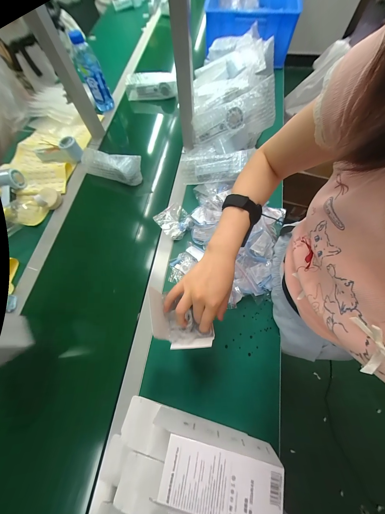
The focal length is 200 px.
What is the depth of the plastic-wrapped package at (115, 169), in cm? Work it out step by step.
Endpoints: (81, 162), (140, 171)
Real size ≈ 18.6 cm
Size in pixels = √((140 − 81)² + (171 − 162)²) = 60 px
Distance = focal length × real size / size in pixels = 200 × 18.6 / 60 = 62.0 cm
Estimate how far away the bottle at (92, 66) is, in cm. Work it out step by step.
Endpoints: (71, 30), (108, 111)
Real size ≈ 30.2 cm
Size in pixels = √((108 − 71)² + (111 − 30)²) = 89 px
Distance = focal length × real size / size in pixels = 200 × 30.2 / 89 = 67.9 cm
